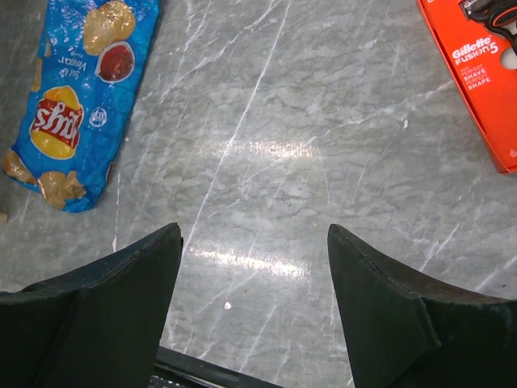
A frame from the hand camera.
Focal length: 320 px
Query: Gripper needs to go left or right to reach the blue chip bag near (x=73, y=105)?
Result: left
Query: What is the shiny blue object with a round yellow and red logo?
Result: It is a bag of Lay's potato chips.
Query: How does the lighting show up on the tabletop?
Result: Bright light reflects off the glossy surface in streaks.
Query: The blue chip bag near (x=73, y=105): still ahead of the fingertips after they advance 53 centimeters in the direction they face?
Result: nope
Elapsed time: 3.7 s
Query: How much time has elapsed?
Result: The elapsed time is 3.7 s.
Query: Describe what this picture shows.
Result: A gripper's two dark fingers reach over a grey marbled surface with a blue bag of Lay's chips at the upper left and an orange-red Gillette package at the upper right.
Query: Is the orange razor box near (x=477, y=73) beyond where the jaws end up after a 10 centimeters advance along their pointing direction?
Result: yep
